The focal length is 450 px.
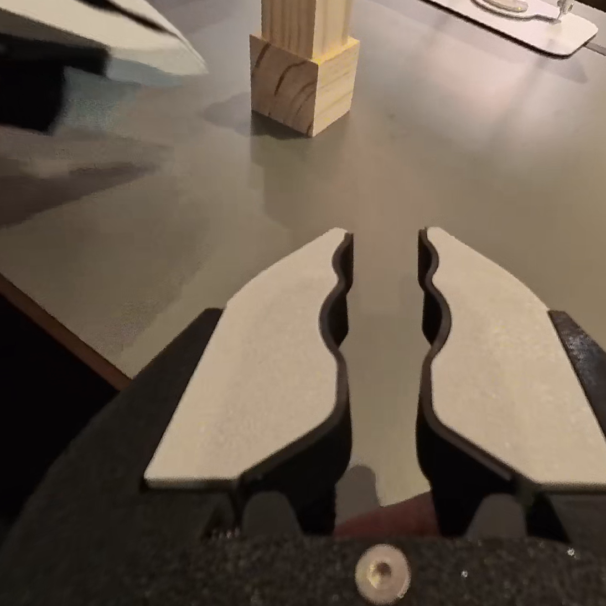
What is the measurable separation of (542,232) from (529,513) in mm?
239

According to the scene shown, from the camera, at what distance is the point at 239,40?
0.37m

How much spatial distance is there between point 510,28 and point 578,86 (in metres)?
0.12

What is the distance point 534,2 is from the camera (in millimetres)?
515

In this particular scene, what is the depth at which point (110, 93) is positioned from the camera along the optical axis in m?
0.22

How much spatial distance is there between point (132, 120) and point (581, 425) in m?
0.30

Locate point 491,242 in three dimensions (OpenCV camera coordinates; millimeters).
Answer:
(113, -36, 246)

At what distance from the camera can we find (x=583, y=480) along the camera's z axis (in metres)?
0.06

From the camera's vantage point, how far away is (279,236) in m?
0.24

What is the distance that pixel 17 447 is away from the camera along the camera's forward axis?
31.5 centimetres

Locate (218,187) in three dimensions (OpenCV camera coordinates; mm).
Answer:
(-44, -67, 261)

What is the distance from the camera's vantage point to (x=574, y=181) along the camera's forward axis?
0.944 feet

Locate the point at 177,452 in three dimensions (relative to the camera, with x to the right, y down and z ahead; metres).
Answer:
(-0.017, 0.021, 0.072)

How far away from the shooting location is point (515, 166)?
294mm

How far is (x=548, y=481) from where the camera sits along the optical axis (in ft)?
0.19
